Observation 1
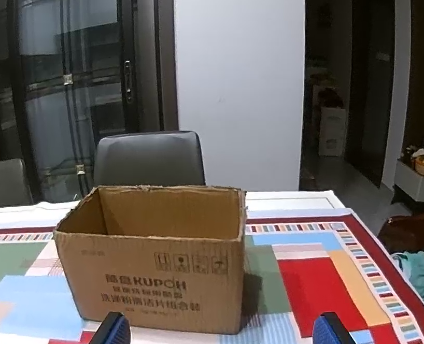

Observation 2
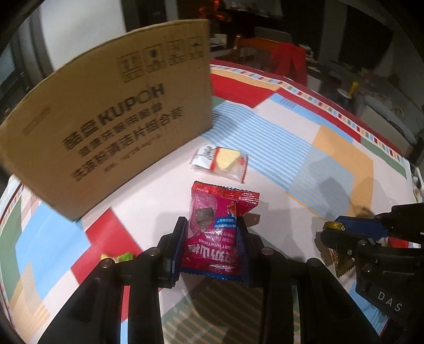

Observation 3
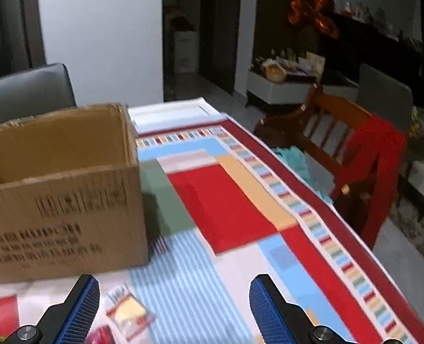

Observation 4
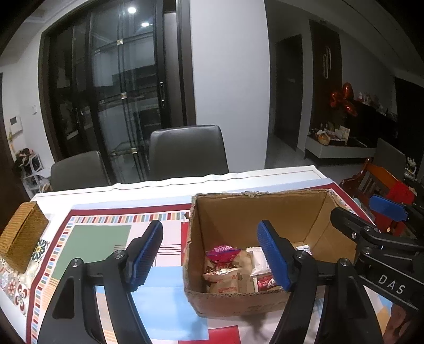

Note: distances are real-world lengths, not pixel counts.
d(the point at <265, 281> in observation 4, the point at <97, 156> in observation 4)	76 centimetres
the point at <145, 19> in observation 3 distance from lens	118 centimetres
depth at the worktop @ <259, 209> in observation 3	40 centimetres
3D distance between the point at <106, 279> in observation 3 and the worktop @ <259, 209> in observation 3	24 centimetres
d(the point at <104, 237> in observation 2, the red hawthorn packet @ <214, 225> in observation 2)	13 centimetres
